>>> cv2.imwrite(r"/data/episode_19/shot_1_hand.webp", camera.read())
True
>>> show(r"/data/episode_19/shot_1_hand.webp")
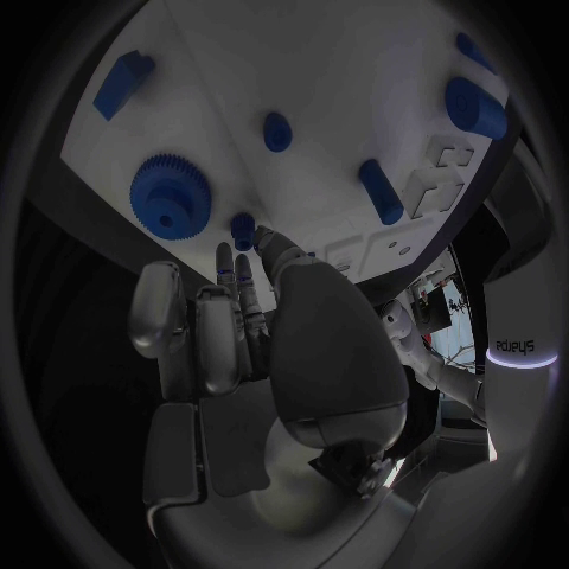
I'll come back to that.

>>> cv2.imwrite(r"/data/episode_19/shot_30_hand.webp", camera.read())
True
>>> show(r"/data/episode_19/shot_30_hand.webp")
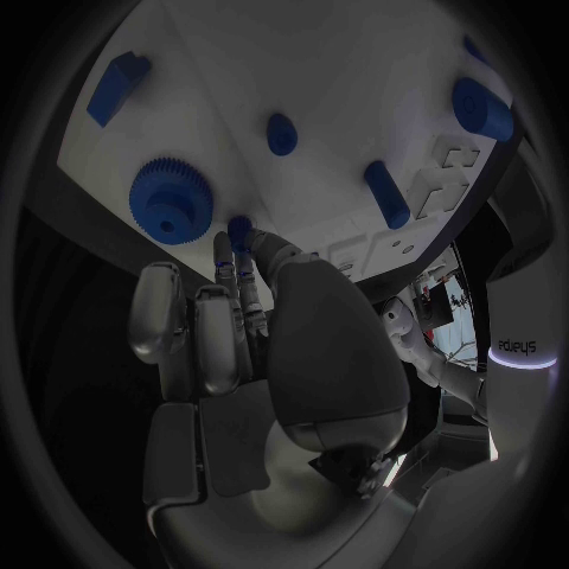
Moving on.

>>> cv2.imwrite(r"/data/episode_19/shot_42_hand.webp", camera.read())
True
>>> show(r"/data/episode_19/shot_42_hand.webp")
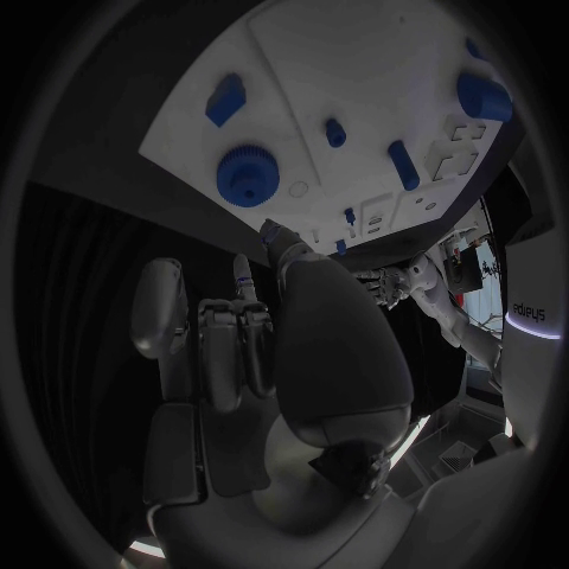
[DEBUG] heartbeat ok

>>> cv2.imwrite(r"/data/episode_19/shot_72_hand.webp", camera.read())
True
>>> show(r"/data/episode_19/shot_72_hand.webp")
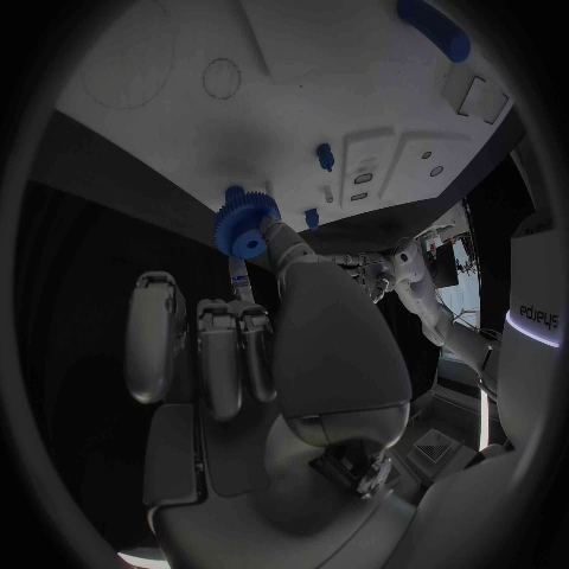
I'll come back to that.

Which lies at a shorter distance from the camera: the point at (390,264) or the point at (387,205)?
The point at (387,205)
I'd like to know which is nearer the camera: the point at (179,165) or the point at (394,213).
The point at (179,165)
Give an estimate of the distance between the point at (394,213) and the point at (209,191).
About 13.9 inches
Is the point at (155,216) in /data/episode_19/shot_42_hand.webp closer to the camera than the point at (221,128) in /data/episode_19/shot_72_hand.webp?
No
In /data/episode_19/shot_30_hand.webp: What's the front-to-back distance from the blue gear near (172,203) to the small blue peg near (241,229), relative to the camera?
About 1.9 inches
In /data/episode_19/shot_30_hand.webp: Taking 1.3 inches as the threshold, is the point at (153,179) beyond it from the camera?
Yes
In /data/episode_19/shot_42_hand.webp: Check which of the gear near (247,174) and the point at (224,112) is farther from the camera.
The gear near (247,174)
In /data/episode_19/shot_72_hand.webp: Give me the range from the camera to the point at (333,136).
About 4.6 inches
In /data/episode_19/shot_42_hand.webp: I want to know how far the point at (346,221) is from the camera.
About 10.0 inches
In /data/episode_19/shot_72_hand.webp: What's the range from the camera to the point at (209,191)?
About 5.9 inches
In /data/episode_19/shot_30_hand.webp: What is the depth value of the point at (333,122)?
About 2.6 inches
